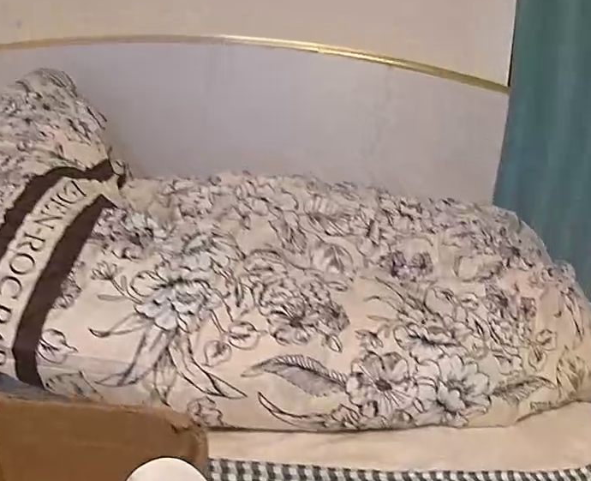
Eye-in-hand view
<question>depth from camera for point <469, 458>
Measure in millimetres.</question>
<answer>645 mm, roughly.</answer>
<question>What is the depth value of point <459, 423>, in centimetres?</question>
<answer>Roughly 71.1 cm from the viewpoint.</answer>
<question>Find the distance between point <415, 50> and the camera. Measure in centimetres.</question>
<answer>130.5 cm, roughly.</answer>
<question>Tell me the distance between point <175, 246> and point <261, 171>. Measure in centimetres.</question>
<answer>Roughly 66.1 cm in a straight line.</answer>
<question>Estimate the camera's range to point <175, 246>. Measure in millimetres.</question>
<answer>738 mm, roughly.</answer>
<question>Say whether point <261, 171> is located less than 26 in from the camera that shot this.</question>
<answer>No.</answer>
